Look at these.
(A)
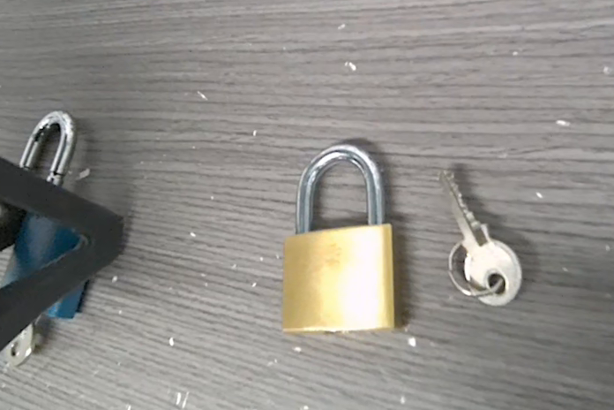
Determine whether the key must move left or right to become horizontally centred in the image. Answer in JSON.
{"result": "left"}
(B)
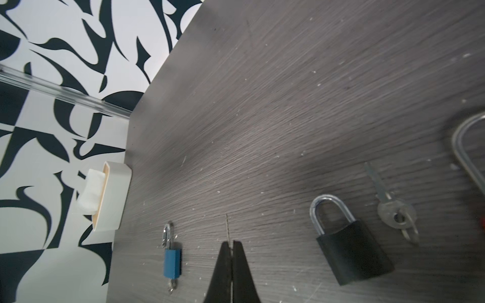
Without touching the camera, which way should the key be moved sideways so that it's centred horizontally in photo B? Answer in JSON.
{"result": "left"}
